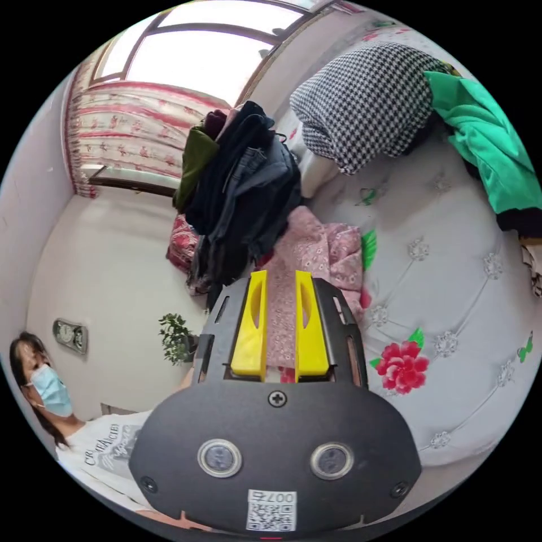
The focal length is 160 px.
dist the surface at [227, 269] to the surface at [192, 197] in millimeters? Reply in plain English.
Just about 544 millimetres.
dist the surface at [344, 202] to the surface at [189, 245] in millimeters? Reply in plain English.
Just about 1546 millimetres.
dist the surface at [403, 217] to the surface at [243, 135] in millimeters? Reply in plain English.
Just about 403 millimetres.
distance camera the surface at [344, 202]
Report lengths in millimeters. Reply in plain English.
Close to 369 millimetres.
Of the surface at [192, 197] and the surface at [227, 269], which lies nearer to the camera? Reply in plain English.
It looks like the surface at [192, 197] is nearer.
